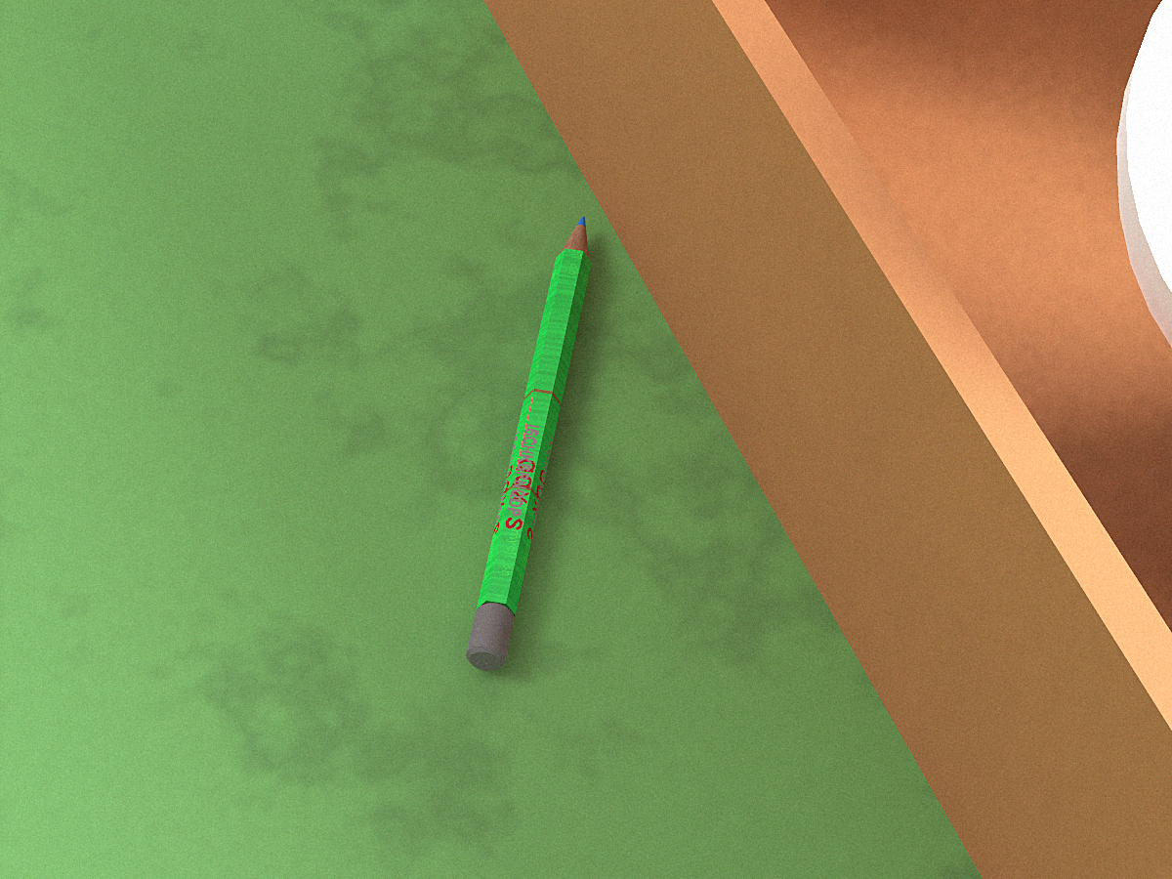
### I'd like the distance from the camera to the pencil at (x=529, y=456). (Unit: centimeters) Number only.
80.5

### I'd like the distance from the camera to the spot at (x=64, y=234). (Unit: centimeters) Number only.
85.7

### For the spot at (x=792, y=186) and the spot at (x=1017, y=141), whose distance to the camera is larger?
spot at (x=1017, y=141)

### How far is the spot at (x=1041, y=422) from the pencil at (x=529, y=456), in centimeters? Number only.
13.1

### What's the range from the camera to the spot at (x=1168, y=601), in centimeters? Number only.
79.2

